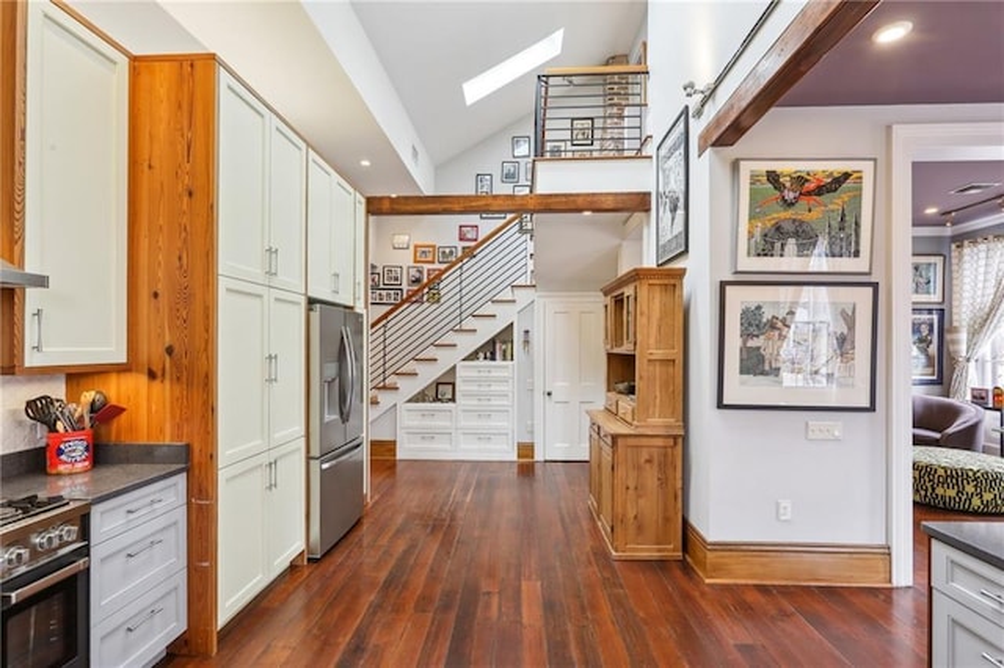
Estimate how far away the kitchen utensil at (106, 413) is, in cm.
219.5
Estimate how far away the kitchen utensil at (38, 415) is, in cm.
206.1
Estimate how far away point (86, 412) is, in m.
2.17
